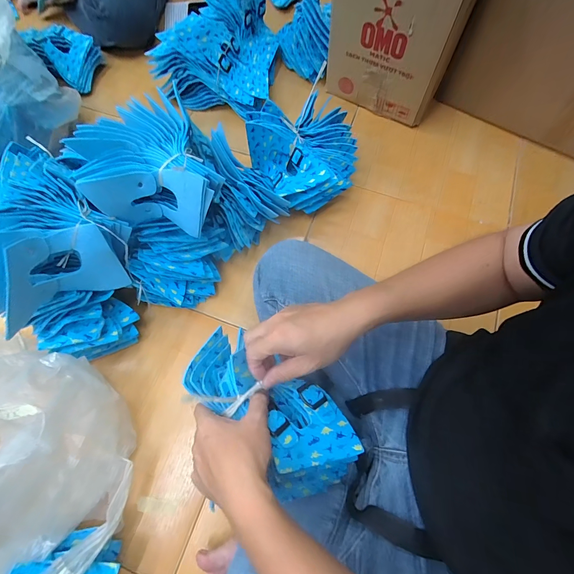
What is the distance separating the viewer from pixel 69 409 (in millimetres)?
413

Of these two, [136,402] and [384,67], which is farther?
[384,67]

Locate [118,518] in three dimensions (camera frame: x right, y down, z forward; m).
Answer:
(-0.244, 0.333, 0.447)

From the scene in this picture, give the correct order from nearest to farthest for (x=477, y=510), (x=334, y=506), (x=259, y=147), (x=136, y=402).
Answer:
(x=477, y=510) < (x=334, y=506) < (x=136, y=402) < (x=259, y=147)

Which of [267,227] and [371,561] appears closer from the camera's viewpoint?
[371,561]

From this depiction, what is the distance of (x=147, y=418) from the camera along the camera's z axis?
54.0 centimetres

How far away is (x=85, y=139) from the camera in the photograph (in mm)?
451

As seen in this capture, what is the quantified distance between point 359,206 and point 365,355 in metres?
0.388

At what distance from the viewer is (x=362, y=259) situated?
65.1cm

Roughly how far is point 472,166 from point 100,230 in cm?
79.1

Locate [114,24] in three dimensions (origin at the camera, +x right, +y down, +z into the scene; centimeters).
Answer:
(-46.1, -69.9, 80.4)

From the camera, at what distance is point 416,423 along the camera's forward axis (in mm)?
384

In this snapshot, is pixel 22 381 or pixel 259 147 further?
pixel 259 147

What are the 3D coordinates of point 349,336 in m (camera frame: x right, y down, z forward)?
(0.063, 0.050, 0.322)

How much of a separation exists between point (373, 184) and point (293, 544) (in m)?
0.674

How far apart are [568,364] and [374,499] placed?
275 millimetres

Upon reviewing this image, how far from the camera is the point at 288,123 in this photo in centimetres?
60.6

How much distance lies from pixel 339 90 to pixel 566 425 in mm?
825

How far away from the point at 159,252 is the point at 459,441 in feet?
1.643

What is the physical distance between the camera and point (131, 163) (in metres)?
0.470

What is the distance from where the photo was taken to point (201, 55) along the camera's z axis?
0.685m

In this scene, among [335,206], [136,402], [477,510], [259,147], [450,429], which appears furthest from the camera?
[335,206]

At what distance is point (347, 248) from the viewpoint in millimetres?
661
